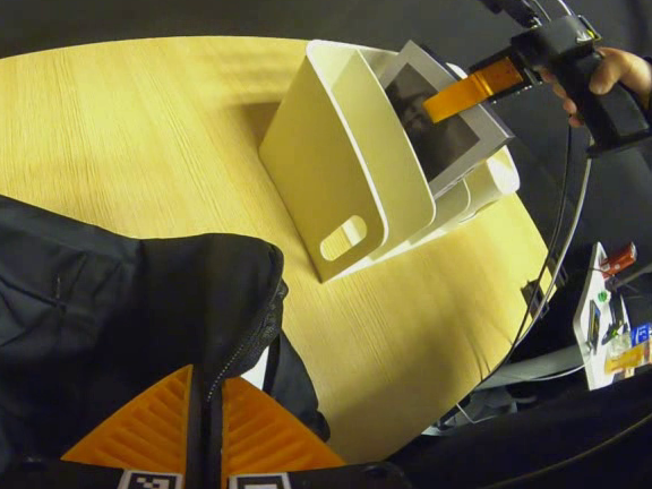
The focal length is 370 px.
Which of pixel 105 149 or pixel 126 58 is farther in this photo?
pixel 126 58

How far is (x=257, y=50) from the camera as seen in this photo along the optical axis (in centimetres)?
61.3

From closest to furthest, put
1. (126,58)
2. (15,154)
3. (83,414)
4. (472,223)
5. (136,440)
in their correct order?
1. (136,440)
2. (83,414)
3. (15,154)
4. (126,58)
5. (472,223)

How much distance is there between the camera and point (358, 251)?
0.376 metres

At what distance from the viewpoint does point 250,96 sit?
53.8 cm

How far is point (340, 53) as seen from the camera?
39.1cm

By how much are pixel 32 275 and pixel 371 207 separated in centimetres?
32.2

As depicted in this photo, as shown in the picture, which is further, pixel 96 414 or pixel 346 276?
pixel 346 276

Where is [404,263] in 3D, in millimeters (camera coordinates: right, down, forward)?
(119, 31, 532)

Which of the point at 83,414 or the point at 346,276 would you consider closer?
the point at 83,414

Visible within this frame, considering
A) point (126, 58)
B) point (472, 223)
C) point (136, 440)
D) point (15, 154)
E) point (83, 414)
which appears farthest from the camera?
point (472, 223)

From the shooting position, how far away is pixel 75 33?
0.385 meters

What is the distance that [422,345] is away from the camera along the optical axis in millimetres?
488

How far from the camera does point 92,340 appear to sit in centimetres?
25.4

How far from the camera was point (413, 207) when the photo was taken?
413mm

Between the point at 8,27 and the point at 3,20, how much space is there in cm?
1.9

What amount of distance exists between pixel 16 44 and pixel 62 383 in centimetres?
57.6

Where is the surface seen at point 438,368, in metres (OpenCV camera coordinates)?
(0.178, 0.197, 0.489)

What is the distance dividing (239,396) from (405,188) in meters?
0.347

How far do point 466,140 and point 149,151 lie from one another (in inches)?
15.13

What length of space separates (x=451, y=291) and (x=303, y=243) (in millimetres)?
270

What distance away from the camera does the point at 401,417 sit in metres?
0.428

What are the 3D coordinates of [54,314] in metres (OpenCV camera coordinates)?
(-0.225, 0.073, 0.240)
